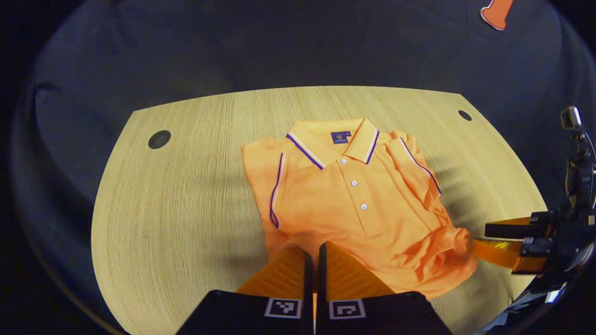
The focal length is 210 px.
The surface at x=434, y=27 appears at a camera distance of 296 millimetres.
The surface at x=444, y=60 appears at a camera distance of 402 millimetres.
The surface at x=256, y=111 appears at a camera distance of 422 millimetres.
